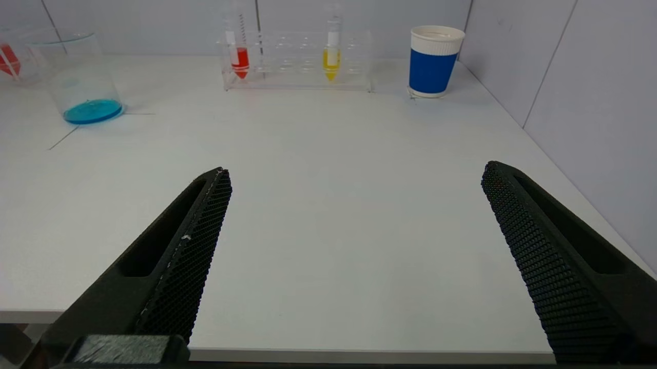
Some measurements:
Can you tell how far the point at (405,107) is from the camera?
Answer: 49.1 centimetres.
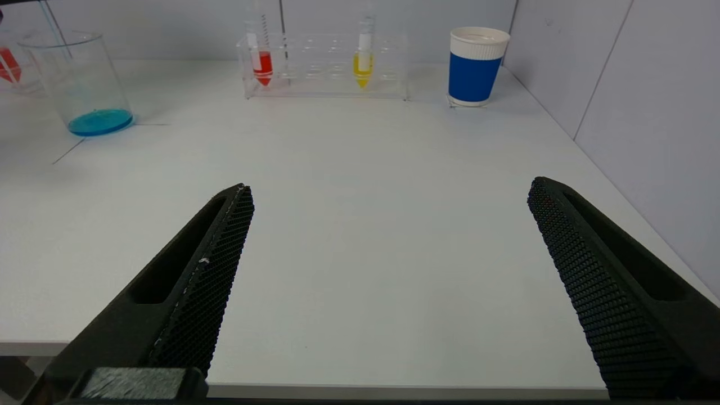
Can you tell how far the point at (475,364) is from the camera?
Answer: 22.0 centimetres.
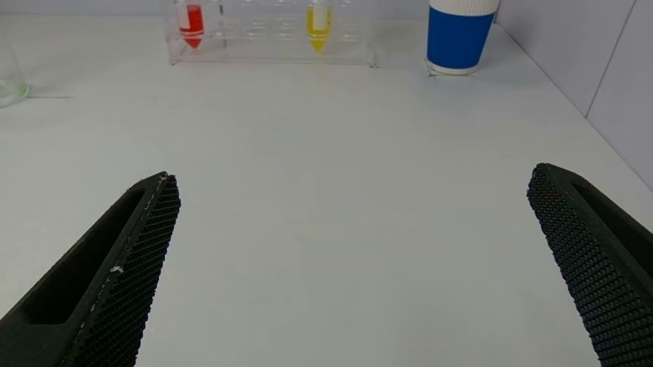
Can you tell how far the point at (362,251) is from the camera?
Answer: 29.7 centimetres.
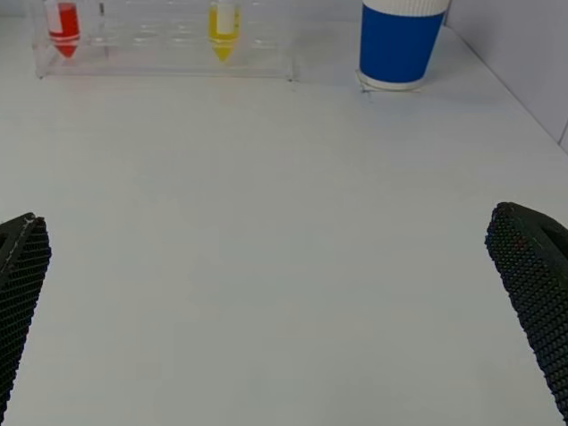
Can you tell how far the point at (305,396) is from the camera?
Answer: 25.6 centimetres.
